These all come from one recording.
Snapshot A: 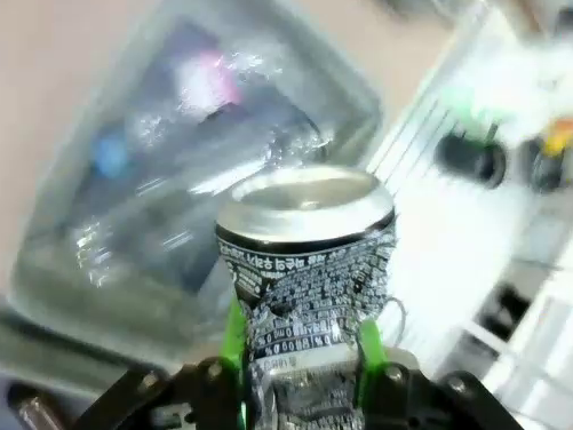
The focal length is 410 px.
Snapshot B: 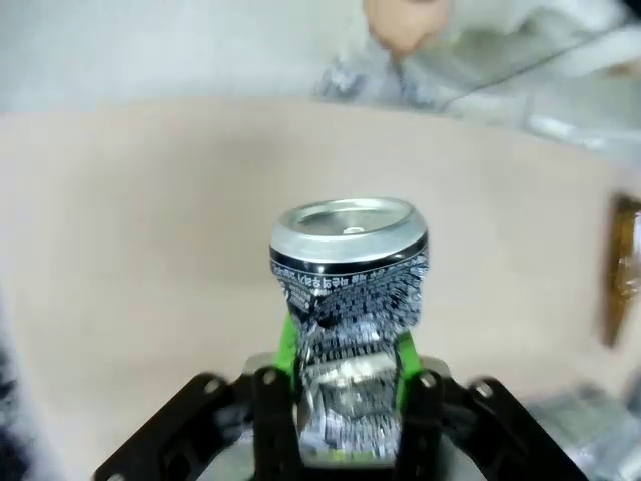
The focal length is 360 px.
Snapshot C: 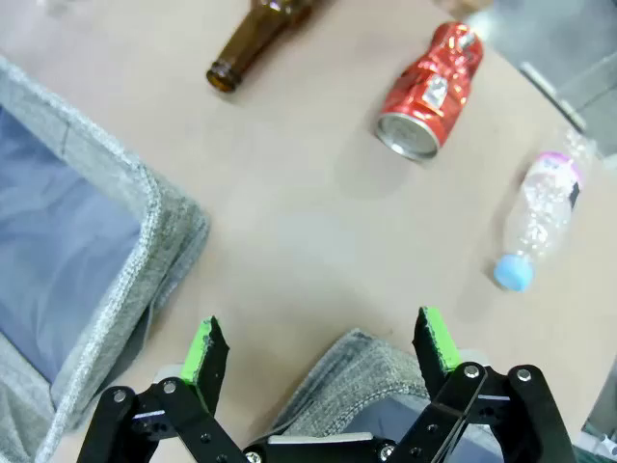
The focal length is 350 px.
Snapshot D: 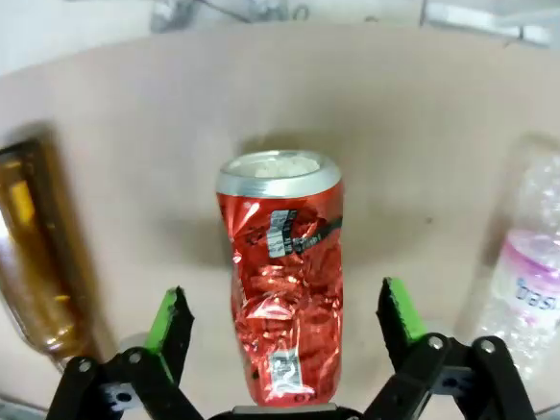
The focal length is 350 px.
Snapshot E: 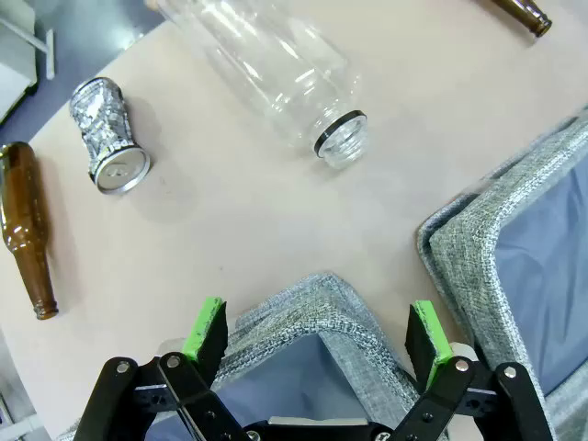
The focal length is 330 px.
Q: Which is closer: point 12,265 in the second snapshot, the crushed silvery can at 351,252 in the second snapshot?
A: The crushed silvery can at 351,252 in the second snapshot.
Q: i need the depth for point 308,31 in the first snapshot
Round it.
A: Approximately 12 in.
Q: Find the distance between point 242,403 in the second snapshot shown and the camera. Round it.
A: Approximately 4 in.
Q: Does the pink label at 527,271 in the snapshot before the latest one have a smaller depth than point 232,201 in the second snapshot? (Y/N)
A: Y.
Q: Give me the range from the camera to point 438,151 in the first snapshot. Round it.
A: Approximately 26 in.
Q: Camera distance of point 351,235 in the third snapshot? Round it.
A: Approximately 10 in.
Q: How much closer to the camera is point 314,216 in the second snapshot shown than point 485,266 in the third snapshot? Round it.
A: 5 in.
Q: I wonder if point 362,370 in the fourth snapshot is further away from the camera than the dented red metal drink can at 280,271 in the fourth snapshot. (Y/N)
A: Y.
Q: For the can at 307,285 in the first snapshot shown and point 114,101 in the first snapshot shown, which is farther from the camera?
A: Point 114,101 in the first snapshot shown.
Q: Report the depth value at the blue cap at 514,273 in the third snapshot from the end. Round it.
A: Approximately 9 in.
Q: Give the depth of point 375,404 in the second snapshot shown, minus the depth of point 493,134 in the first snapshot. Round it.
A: -22 in.
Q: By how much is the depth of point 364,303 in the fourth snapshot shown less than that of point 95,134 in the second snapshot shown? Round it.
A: 2 in.
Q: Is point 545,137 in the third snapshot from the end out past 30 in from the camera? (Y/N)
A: N.
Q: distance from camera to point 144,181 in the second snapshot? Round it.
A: Approximately 10 in.
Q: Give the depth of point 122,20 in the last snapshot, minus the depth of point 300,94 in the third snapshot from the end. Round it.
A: 42 in.
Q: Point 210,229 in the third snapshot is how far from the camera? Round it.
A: Approximately 10 in.
